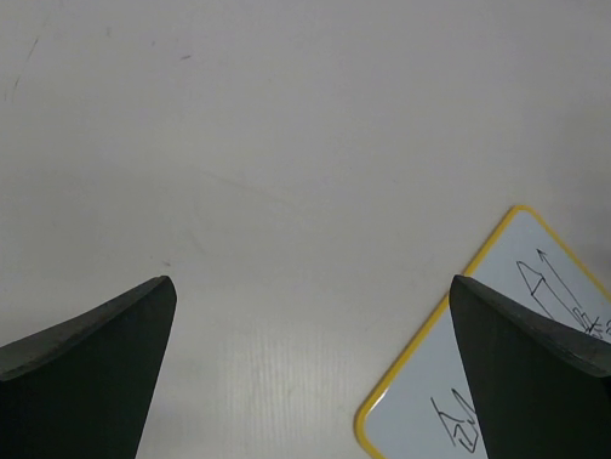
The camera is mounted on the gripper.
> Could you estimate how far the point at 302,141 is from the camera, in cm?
43.0
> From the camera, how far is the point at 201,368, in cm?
34.7
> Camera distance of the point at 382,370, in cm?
39.0
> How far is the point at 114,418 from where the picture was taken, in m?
0.106
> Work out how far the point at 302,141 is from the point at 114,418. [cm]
34.8
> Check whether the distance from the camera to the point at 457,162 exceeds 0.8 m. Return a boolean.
False
